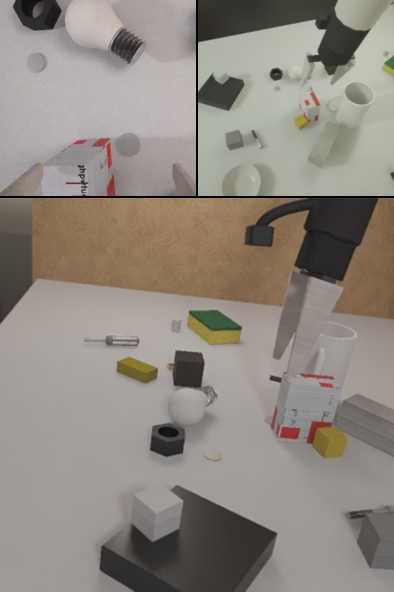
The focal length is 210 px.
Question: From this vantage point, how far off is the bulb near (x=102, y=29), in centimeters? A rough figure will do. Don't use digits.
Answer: eighteen centimetres

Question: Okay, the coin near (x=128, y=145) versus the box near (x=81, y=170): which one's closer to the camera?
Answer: the box

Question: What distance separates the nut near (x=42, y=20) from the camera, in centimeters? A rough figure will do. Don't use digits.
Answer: twenty-two centimetres

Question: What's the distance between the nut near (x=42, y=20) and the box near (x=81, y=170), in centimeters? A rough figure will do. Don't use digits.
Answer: fifteen centimetres

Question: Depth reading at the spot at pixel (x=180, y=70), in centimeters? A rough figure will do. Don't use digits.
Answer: twenty centimetres

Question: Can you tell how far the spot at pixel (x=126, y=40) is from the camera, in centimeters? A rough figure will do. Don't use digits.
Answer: eighteen centimetres

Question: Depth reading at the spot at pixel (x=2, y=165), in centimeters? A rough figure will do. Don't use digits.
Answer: twenty-six centimetres

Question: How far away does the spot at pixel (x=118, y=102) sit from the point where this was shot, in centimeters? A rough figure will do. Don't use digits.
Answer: twenty-two centimetres

